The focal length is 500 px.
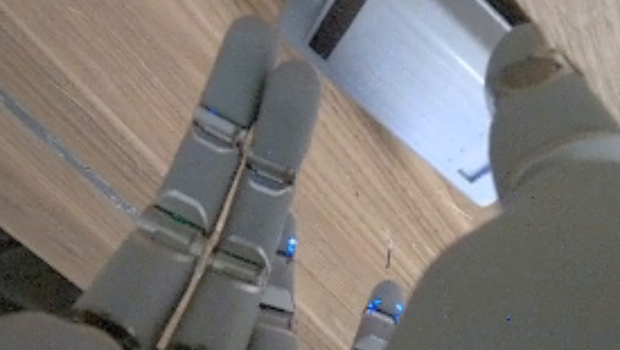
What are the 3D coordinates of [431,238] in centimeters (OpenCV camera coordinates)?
(7.0, 3.5, 28.3)

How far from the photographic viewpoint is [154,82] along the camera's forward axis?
0.970 feet

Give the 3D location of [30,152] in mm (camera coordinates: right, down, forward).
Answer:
(-222, -13, 416)

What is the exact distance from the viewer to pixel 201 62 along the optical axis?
269 mm

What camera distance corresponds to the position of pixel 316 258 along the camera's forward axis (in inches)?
13.71

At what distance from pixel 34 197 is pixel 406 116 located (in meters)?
0.41

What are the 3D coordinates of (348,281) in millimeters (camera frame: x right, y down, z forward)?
(28, 71, 351)

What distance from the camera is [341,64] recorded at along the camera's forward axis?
7.52 inches

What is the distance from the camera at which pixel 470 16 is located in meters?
0.17

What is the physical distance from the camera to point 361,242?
12.35 inches

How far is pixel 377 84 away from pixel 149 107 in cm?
17.0

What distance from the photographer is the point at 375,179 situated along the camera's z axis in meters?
0.27

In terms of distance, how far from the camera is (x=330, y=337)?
1.388 ft

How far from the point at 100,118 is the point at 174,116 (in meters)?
0.07

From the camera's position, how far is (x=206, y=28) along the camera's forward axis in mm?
253

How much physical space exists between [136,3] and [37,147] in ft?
0.66
